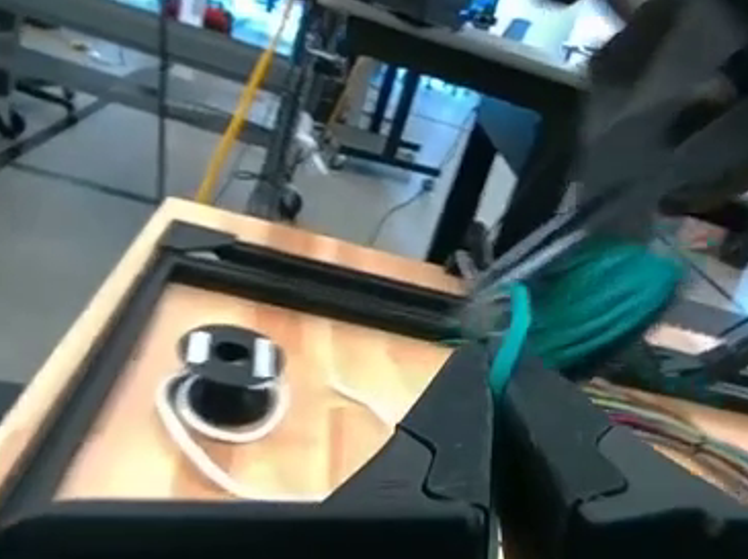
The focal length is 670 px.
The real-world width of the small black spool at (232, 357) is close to 5.3 centimeters.
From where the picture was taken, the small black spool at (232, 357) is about 43.6 centimeters away.
